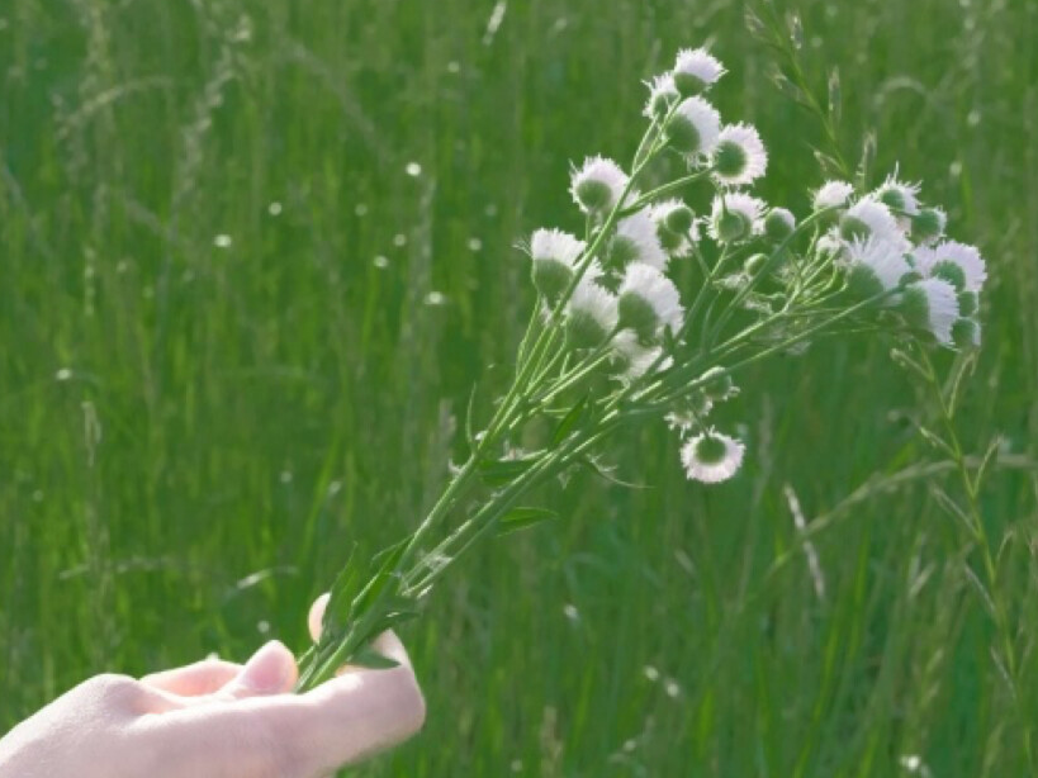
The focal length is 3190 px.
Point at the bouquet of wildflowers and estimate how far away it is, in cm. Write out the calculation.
Position in the image: (664, 328)
Edges: (299, 663), (892, 176)
Size in the image = sqrt((892 - 299)^2 + (663 - 176)^2) = 767 px
Real size ≈ 19.5 cm
Distance from the camera = focal length * real size / size in the image = 3190 * 19.5 / 767 = 81.1 cm
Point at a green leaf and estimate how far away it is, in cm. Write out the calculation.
Position in the image: (341, 596)
Edges: (327, 635), (358, 544)
Size in the image = sqrt((358 - 327)^2 + (635 - 544)^2) = 96 px
Real size ≈ 2.4 cm
Distance from the camera = focal length * real size / size in the image = 3190 * 2.4 / 96 = 79.8 cm
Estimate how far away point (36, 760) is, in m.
0.749
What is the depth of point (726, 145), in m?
0.840
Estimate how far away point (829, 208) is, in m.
0.815
